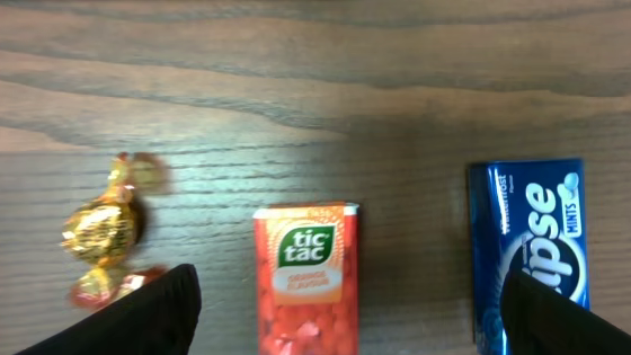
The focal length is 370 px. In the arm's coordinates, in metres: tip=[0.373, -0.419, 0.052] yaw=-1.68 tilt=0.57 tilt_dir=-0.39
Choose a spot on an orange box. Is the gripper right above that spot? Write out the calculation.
Orange box: pixel (307, 234)
Spot straight below the gripper: (332, 263)
Gap right in the image ≈ -0.009 m
Gap up in the image ≈ 0.010 m
Image right, in the arm's axes = (cos(yaw), sin(yaw)) = (cos(-1.68), sin(-1.68)) = (-0.109, -0.994)
Image up, in the arm's axes = (-sin(yaw), cos(yaw)) = (0.994, -0.109)
Move = gap right * image right + gap up * image up = -0.009 * (-0.109, -0.994) + 0.010 * (0.994, -0.109) = (0.011, 0.008) m
Target = tip + move = (0.373, -0.419) + (0.011, 0.008) = (0.384, -0.411) m
Distance to move = sqrt(0.011^2 + 0.008^2) = 0.014 m
Lined up (within 0.02 m)? 0.014 < 0.02, so yes
